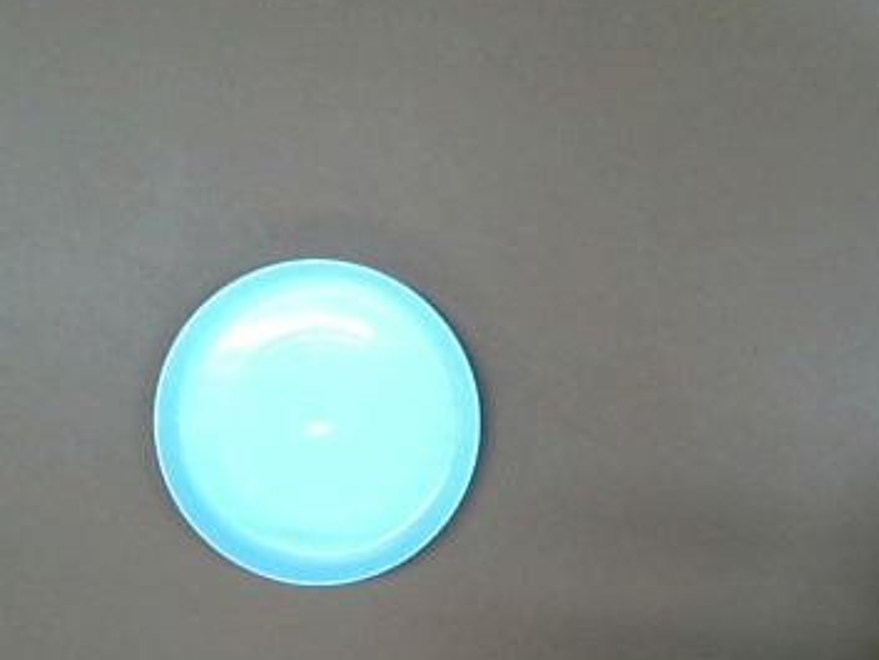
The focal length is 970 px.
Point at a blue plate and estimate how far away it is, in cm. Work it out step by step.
Position in the image: (317, 407)
Endpoints: (155, 422), (479, 422)
Size in pixels = 479 - 155 = 324 px
Physical size ≈ 18.4 cm
Depth = focal length * physical size / size in pixels = 970 * 18.4 / 324 = 55.1 cm
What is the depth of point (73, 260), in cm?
55.9
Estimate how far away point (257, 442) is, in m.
0.560
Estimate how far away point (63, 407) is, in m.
0.565
